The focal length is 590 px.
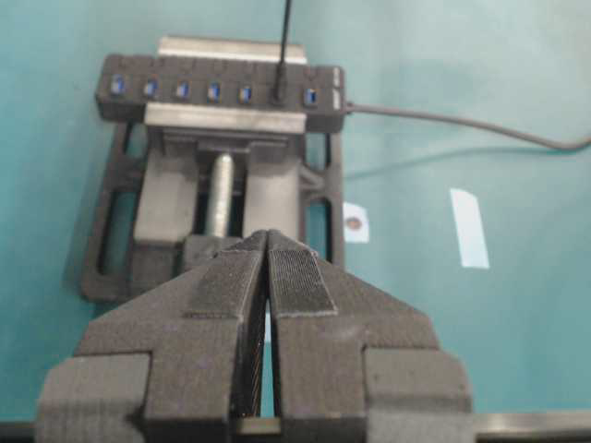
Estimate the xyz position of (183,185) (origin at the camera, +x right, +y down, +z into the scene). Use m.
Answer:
(-0.065, -0.020, 0.374)

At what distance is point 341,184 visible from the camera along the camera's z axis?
40.5 centimetres

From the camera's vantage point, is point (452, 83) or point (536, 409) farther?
point (452, 83)

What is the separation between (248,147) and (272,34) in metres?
0.163

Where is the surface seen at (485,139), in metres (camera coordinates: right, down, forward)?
(0.152, -0.059, 0.446)

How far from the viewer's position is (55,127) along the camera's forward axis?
1.397ft

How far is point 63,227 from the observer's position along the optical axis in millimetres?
381

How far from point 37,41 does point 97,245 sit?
212mm

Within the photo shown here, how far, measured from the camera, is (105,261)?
369 mm

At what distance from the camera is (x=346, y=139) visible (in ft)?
1.436

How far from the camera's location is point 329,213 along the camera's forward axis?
395 millimetres

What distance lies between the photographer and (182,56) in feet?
1.310

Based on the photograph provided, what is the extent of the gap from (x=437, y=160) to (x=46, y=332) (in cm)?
28.8

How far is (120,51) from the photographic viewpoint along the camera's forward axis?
47.4 centimetres

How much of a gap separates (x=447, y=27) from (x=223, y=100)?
246mm

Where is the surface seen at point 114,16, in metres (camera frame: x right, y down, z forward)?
(-0.145, -0.171, 0.496)

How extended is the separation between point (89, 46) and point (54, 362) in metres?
0.264

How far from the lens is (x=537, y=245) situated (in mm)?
397

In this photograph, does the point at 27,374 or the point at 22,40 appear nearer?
the point at 27,374

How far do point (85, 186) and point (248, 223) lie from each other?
0.122m
